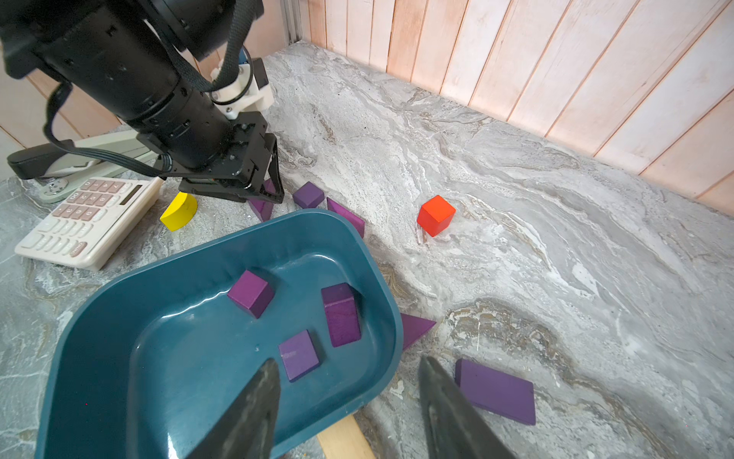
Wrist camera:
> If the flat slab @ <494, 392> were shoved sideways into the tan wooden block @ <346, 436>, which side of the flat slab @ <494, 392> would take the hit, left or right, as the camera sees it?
left
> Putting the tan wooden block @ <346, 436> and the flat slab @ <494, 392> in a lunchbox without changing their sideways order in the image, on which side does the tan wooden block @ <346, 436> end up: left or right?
left
